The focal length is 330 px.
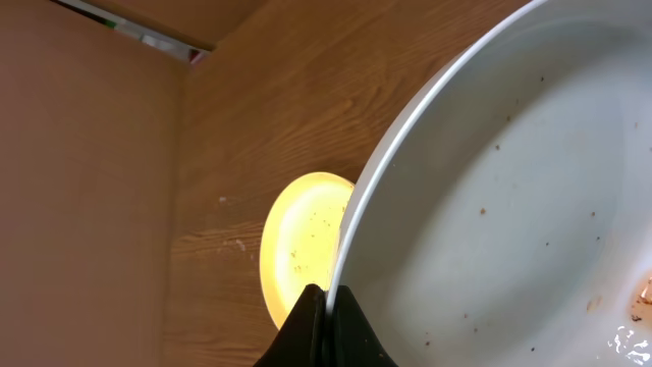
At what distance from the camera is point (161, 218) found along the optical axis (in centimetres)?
66.3

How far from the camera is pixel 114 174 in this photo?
619 mm

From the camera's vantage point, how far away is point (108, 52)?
646 millimetres

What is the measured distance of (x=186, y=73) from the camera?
0.755 meters

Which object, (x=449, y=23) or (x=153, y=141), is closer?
(x=449, y=23)

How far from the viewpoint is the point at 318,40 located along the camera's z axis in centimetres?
44.4

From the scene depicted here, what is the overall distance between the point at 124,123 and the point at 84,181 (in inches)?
5.32

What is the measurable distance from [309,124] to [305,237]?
5.65 inches

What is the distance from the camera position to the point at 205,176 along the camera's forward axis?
610 mm

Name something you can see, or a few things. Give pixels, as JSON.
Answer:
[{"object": "white plate", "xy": [509, 204]}]

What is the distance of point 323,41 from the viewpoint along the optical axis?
17.17 inches

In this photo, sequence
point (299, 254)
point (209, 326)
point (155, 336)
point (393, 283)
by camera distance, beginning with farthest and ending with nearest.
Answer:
point (155, 336) > point (209, 326) > point (299, 254) > point (393, 283)

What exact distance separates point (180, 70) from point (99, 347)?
0.569 metres

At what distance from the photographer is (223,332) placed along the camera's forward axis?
0.484m

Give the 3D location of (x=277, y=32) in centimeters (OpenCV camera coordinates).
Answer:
(-7.8, -24.0, 52.0)

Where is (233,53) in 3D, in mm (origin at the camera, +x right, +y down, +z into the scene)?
(-174, -244, 614)

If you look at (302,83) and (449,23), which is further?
(302,83)
